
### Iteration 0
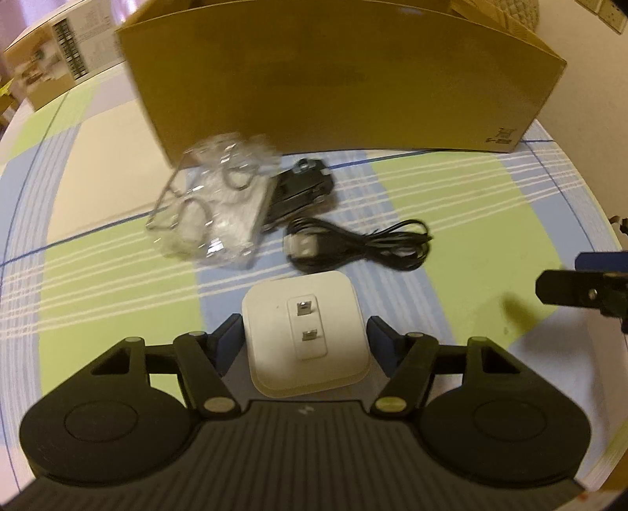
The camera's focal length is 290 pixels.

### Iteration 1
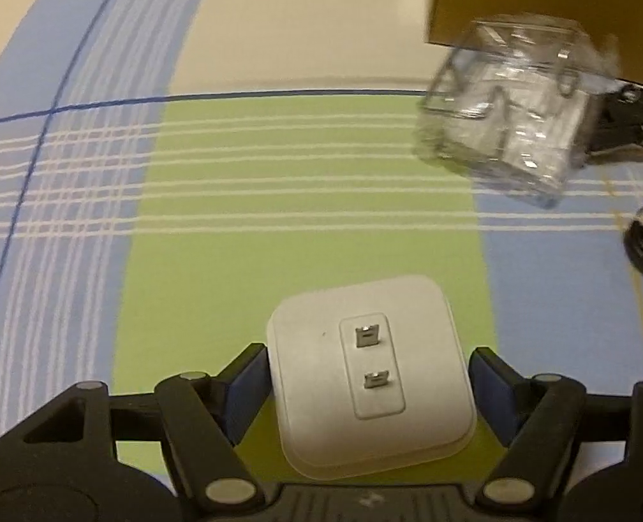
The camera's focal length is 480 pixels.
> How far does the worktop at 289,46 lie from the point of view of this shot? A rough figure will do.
232 millimetres
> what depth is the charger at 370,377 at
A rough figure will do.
129 millimetres
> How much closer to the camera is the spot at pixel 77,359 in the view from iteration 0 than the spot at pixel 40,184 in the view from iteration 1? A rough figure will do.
63 millimetres
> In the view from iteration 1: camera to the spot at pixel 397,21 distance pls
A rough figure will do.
237 millimetres
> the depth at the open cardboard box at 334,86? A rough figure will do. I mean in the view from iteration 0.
167 millimetres
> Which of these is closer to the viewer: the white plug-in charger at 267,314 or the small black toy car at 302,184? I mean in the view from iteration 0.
The white plug-in charger
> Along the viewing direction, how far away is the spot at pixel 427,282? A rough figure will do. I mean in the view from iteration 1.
143 millimetres
